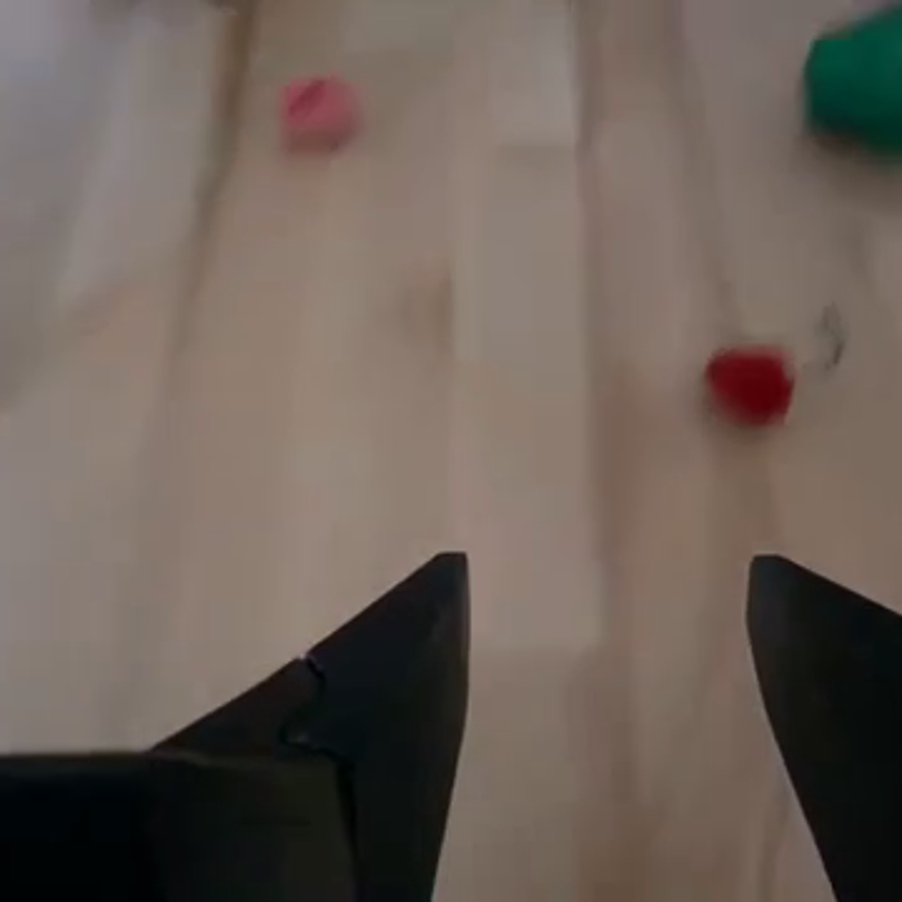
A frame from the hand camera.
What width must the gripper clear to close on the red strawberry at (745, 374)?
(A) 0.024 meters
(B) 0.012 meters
A
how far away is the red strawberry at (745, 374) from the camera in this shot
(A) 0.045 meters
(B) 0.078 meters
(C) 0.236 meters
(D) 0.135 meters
C
